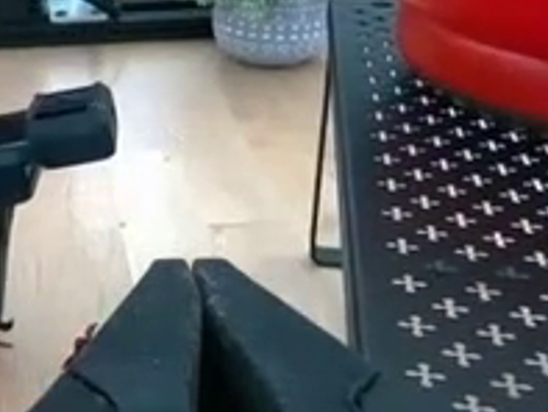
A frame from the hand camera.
Q1. Say the depth of pixel (499, 354).
A) 69 mm
B) 197 mm
C) 117 mm
A1. B)

Q2. How do pixel (460, 366) and pixel (376, 23) compare, which is closer to the camera?
A) pixel (376, 23)
B) pixel (460, 366)
A2. B)

Q3. Okay, pixel (449, 302) versus pixel (204, 352): which one's closer to the camera?
A) pixel (204, 352)
B) pixel (449, 302)
A3. A)

